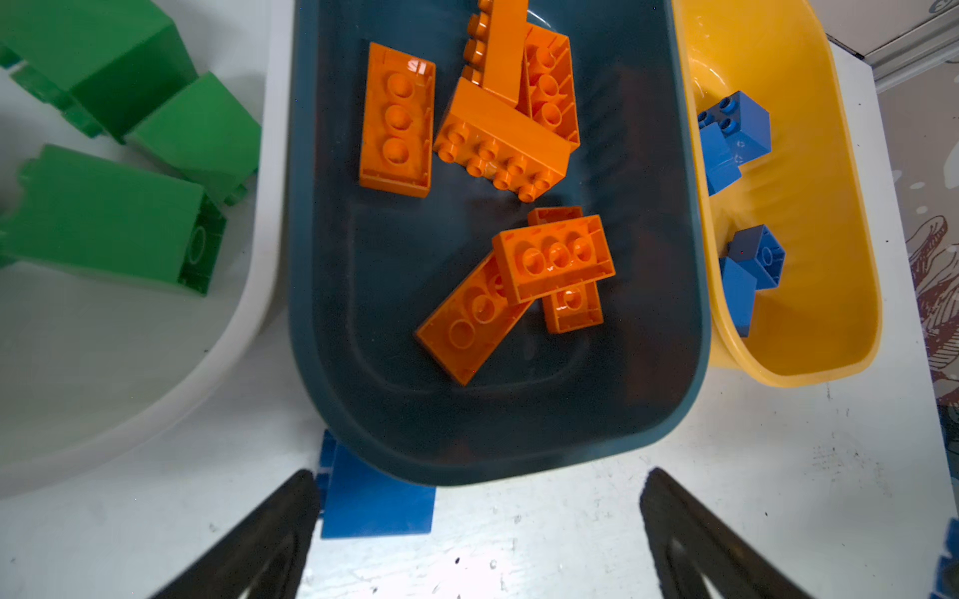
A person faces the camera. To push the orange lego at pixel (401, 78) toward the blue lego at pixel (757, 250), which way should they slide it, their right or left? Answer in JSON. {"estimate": "left"}
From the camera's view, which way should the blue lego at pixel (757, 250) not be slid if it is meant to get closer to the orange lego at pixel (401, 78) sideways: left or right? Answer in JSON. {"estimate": "right"}
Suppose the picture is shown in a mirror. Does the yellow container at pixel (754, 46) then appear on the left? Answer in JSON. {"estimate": "yes"}
